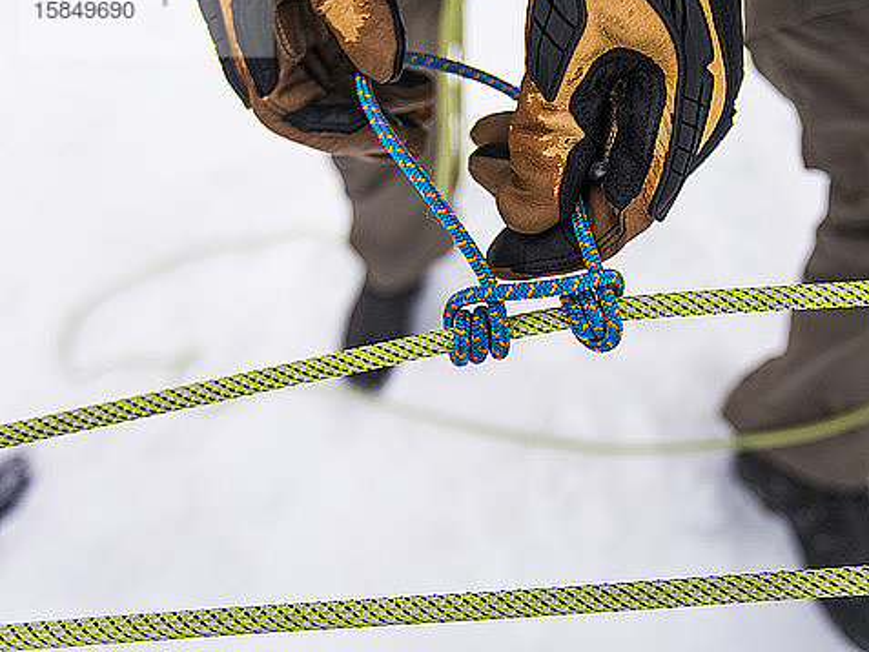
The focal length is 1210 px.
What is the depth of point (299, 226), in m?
1.737
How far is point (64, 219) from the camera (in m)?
1.758
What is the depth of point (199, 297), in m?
1.634
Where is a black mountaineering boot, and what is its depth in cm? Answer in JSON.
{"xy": [379, 328], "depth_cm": 157.3}
